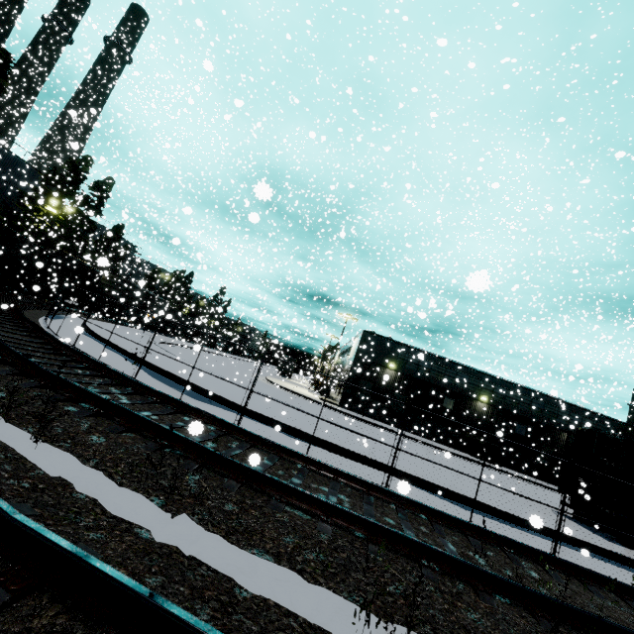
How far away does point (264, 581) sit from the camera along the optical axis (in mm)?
3000

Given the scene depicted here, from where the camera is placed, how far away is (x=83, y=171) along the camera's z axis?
118ft

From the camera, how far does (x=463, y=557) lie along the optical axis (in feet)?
16.3

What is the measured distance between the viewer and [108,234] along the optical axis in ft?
36.1

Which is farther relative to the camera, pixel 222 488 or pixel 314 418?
pixel 314 418

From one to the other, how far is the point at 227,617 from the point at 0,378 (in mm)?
5886

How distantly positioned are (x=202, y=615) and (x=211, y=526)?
135 centimetres

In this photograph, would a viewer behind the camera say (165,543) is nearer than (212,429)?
Yes

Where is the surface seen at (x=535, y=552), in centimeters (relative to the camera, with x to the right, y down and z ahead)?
(409, 440, 593)

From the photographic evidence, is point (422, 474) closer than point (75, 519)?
No

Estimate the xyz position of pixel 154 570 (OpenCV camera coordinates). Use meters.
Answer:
(-1.31, 2.03, 2.54)

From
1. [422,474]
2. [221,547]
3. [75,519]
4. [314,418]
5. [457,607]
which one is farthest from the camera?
[314,418]

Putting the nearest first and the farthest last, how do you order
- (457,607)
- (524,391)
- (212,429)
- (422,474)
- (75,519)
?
1. (75,519)
2. (457,607)
3. (212,429)
4. (422,474)
5. (524,391)

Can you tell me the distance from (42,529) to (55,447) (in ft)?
7.94

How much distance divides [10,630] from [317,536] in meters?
2.97

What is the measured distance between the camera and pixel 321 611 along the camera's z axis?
2.86 m

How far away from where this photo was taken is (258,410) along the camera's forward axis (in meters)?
11.4

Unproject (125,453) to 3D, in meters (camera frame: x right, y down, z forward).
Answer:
(-2.66, 1.89, 4.41)

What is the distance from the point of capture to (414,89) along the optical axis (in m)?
8.34

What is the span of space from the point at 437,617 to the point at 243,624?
7.26 feet

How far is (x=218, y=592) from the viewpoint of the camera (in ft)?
8.48

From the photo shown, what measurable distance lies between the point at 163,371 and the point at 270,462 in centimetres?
888

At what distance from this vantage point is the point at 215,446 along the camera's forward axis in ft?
19.8
